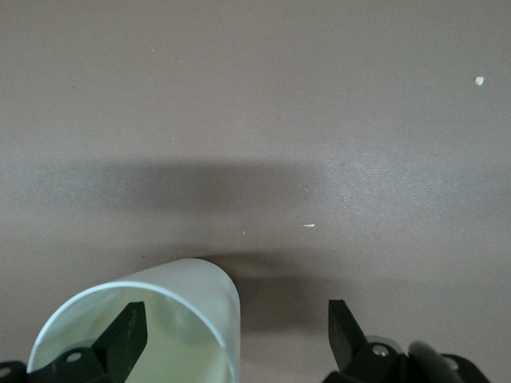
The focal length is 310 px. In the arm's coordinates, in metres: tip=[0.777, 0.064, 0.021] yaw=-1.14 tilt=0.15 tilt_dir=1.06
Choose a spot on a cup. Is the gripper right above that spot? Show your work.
Cup: pixel (188, 295)
Where the gripper would land: (237, 305)
Offset right in the image ~ -0.010 m
Offset up in the image ~ 0.021 m
Image right, in the arm's axes = (cos(yaw), sin(yaw)) = (cos(-1.14), sin(-1.14)) = (0.418, -0.909)
Image up, in the arm's axes = (-sin(yaw), cos(yaw)) = (0.909, 0.418)
Move = offset right * image right + offset up * image up = -0.010 * (0.418, -0.909) + 0.021 * (0.909, 0.418) = (0.015, 0.018) m
Target = tip + move = (0.777, 0.064) + (0.015, 0.018) = (0.792, 0.082) m
Length of the move = sqrt(0.015**2 + 0.018**2) = 0.023 m
Lined up (within 0.02 m)? 0.023 >= 0.02, so no
